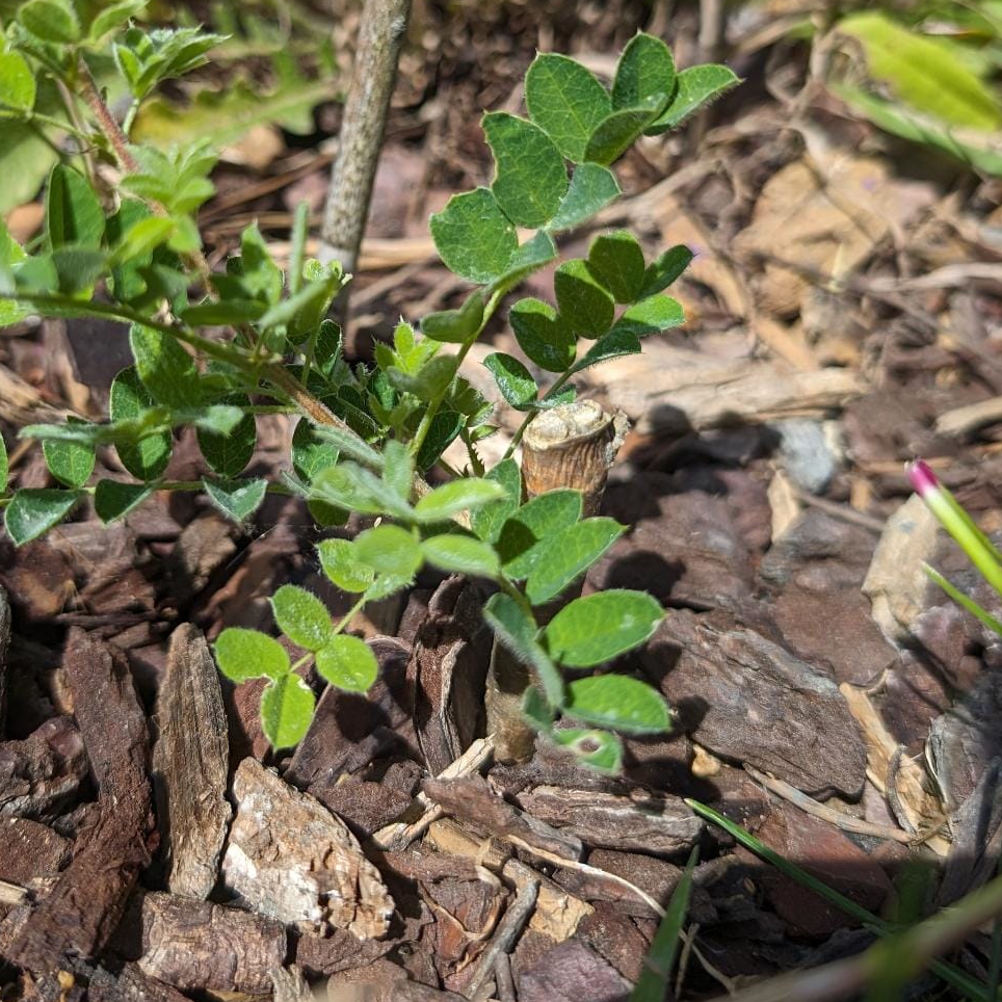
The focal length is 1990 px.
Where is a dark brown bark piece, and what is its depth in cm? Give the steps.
Pixel: (192, 764)
Endpoints: (189, 624), (194, 896)
Apparent size = √((194 - 189)² + (896 - 624)²) = 272 px
Actual size ≈ 5.9 cm
Distance from the camera = focal length · actual size / apparent size = 1990 · 5.9 / 272 = 43.2 cm
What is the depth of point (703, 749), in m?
0.449
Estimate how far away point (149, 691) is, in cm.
45.4
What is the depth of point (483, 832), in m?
0.427
